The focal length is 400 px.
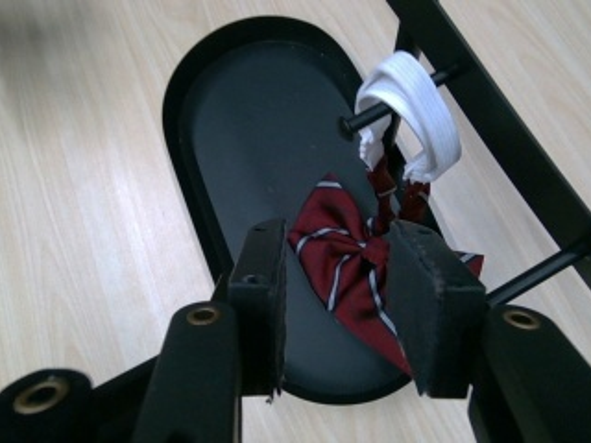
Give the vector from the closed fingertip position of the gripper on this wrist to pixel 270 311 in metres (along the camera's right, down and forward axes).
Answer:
(-0.014, 0.010, -0.040)

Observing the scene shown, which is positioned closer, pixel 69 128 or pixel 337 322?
pixel 337 322

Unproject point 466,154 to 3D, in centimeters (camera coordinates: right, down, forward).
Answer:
(13.2, -5.2, 30.8)

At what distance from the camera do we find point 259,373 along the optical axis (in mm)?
75

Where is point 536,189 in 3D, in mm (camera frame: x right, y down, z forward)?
(73, -10, 120)

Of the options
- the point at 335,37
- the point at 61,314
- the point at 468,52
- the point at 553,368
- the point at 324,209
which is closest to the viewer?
the point at 553,368

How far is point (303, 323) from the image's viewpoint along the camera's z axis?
0.290 metres

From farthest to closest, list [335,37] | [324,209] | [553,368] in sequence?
1. [335,37]
2. [324,209]
3. [553,368]

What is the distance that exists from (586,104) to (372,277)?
22.2cm

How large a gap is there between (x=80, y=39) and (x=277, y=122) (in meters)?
0.210

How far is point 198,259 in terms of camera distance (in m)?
0.310

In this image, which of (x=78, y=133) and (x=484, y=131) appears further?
(x=78, y=133)

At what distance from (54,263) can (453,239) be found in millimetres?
311

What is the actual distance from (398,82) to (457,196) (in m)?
0.201

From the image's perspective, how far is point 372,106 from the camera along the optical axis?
5.53 inches

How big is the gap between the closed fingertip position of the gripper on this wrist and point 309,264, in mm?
174

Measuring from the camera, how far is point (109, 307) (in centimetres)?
30.8

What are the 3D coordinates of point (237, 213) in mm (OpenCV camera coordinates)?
(-45, -6, 313)

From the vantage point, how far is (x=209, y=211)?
1.038 ft

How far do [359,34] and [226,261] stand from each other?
222 millimetres

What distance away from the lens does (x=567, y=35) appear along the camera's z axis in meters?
0.322

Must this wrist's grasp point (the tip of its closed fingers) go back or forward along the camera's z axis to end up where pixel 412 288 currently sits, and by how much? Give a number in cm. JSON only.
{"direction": "back", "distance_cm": 3.0}

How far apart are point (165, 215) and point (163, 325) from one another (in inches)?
3.38

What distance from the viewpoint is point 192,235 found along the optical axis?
315 mm

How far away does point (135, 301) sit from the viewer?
30.8 cm

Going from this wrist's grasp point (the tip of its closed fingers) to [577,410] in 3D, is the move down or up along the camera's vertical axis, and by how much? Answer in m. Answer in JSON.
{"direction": "down", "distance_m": 0.017}

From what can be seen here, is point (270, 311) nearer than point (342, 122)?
Yes
